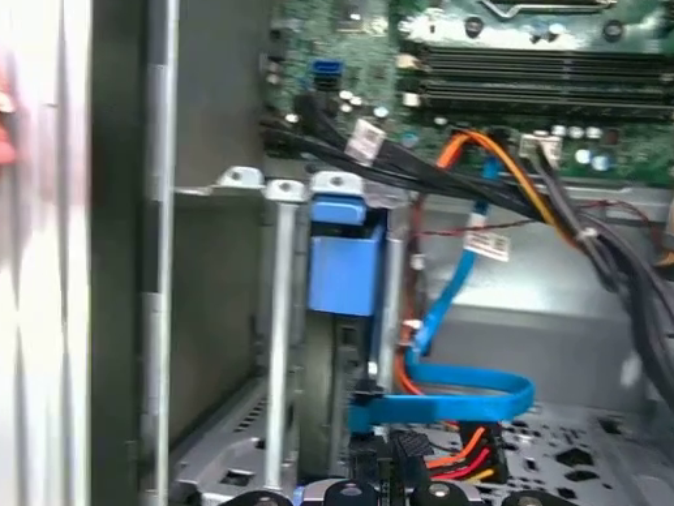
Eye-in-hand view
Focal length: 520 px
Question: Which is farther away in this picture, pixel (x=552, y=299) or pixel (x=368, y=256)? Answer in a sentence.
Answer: Pixel (x=552, y=299) is more distant.

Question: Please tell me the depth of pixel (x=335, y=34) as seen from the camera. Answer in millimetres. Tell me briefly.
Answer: Estimated at 307 mm.

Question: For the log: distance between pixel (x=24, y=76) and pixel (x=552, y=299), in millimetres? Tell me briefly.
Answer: About 395 mm apart.

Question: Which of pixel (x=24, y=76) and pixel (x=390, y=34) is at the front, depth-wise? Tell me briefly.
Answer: Pixel (x=390, y=34), it seems.

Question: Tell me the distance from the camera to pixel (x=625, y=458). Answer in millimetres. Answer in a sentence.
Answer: I'd estimate 276 mm.

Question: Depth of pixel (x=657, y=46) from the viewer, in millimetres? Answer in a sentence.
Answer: That's 273 mm.

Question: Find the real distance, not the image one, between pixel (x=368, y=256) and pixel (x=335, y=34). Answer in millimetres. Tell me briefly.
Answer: roughly 185 mm

